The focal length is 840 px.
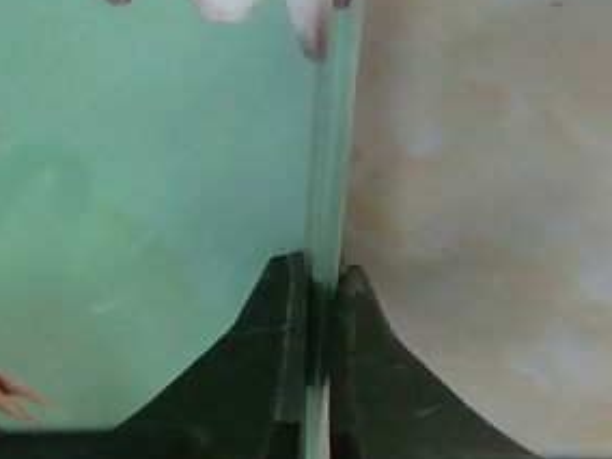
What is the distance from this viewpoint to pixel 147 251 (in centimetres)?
17.0

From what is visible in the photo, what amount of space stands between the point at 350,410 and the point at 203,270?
0.279ft

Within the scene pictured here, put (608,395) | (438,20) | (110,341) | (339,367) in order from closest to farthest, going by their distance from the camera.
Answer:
(339,367), (438,20), (608,395), (110,341)

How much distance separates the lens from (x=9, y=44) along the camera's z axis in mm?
156

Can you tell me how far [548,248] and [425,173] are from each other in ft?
0.074

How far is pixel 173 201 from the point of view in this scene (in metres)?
0.160

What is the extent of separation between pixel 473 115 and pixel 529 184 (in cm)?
1.4

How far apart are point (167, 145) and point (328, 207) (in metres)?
0.032

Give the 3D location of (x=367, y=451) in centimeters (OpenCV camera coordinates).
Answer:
(0.5, 1.8, 7.2)

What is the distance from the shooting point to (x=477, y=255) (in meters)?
0.139

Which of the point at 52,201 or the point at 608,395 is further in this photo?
the point at 52,201

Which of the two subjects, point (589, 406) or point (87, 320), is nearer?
point (589, 406)

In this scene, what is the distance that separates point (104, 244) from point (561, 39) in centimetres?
10.2

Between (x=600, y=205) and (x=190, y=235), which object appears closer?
(x=600, y=205)

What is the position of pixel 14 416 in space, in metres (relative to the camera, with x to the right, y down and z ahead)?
(-0.077, 0.049, 0.225)

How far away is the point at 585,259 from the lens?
0.131m

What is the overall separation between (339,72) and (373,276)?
0.130ft

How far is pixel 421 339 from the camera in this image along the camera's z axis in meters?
0.155

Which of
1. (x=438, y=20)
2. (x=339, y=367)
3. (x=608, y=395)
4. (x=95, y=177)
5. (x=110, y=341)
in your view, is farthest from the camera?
(x=110, y=341)

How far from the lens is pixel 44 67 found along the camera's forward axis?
15.5 centimetres

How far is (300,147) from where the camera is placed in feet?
0.462

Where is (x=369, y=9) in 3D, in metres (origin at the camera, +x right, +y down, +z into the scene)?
(0.009, -0.032, 0.123)

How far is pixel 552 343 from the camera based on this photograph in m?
0.142
